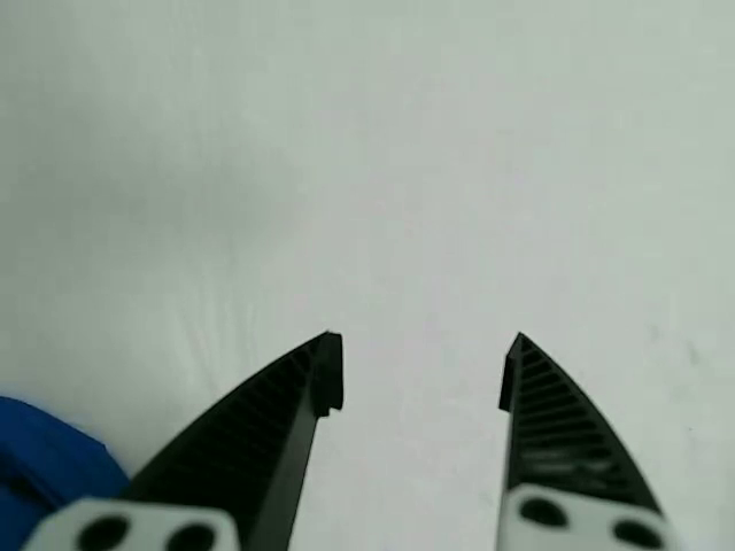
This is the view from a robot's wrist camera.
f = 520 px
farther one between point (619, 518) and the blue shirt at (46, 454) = The blue shirt at (46, 454).
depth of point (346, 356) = 24 centimeters.
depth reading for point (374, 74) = 23 centimeters.
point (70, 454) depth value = 23 centimeters.
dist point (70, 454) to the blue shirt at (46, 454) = 1 centimeter.
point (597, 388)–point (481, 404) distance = 5 centimeters.
